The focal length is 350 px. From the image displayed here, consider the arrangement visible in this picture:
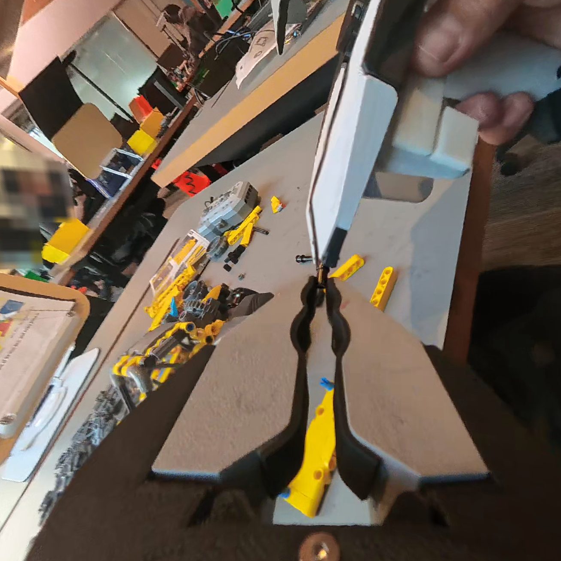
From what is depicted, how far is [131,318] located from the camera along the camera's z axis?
64.7 cm

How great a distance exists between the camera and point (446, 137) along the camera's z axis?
131 mm

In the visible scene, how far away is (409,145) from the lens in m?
0.129

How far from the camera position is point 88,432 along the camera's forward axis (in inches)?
17.40

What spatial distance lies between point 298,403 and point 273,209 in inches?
15.72

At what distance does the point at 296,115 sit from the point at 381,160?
54.9 centimetres

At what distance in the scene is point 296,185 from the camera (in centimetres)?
45.9

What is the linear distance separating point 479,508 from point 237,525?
0.133 feet

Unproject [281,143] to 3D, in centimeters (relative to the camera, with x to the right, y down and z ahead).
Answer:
(0.9, -22.7, 61.4)

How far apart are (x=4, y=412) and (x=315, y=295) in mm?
561

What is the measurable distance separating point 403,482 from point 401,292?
0.176 metres

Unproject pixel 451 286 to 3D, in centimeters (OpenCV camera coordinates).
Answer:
(10.3, 0.4, 19.5)

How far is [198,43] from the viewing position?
181.99 inches

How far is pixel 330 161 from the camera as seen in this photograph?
132 millimetres

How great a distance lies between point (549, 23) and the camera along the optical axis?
144mm

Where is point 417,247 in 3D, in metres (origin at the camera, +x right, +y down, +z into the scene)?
(0.097, -0.022, 0.235)

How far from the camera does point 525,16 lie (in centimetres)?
14.4
